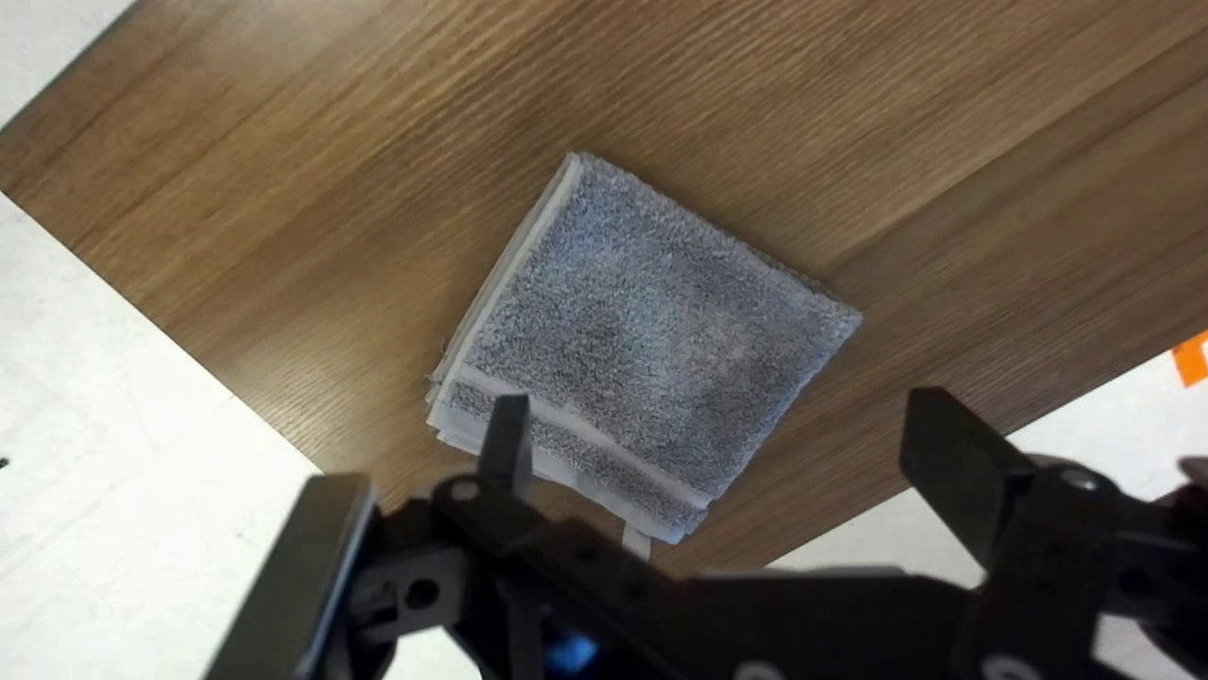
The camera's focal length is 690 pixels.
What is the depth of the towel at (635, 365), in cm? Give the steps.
True span ~ 16.4 cm
Endpoints: (487, 278), (762, 440)
Span in pixels = sqrt((762 - 487)**2 + (440 - 278)**2) = 319 px
Distance = focal length * true span / span in pixels = 690 * 16.4 / 319 = 35.5 cm
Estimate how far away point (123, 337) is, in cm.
109.8
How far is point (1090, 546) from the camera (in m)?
0.092
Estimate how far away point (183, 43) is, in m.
0.295
